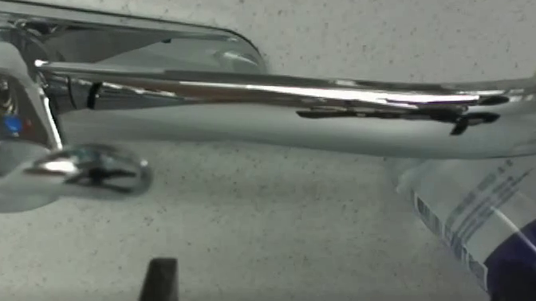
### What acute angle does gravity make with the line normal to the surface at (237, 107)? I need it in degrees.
38

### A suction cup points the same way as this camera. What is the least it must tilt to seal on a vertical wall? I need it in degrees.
57

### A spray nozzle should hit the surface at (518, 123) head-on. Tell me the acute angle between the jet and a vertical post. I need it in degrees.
16

